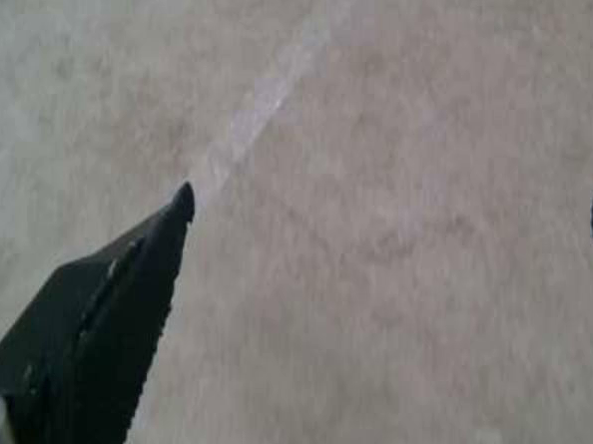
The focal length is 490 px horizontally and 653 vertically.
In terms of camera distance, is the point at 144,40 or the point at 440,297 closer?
the point at 440,297

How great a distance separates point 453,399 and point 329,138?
0.24 metres

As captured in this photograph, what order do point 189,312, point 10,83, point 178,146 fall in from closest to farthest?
1. point 189,312
2. point 178,146
3. point 10,83

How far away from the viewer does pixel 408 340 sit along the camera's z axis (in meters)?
0.42

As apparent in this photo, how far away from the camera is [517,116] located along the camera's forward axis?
1.609 feet

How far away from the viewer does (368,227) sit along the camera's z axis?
0.48m

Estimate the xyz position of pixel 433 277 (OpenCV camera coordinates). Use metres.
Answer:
(0.125, 0.038, 0.439)

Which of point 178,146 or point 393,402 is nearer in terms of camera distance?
point 393,402

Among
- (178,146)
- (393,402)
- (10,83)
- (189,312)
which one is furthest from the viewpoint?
(10,83)

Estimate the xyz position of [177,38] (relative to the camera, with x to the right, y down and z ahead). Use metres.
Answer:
(-0.159, -0.186, 0.669)

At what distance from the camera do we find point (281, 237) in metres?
0.50

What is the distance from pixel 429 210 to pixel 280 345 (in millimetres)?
172

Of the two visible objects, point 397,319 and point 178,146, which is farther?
point 178,146

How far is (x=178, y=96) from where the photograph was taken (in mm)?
623

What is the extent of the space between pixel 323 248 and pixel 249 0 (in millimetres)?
327

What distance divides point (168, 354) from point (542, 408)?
0.33 meters

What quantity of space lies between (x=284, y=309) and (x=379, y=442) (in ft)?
0.42

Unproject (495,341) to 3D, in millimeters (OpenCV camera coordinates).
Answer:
(169, 76, 403)

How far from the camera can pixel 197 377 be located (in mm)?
459

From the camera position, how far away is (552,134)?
471 millimetres

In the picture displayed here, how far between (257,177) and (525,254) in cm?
27.9

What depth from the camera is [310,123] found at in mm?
550

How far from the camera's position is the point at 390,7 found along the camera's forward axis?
60.1 cm
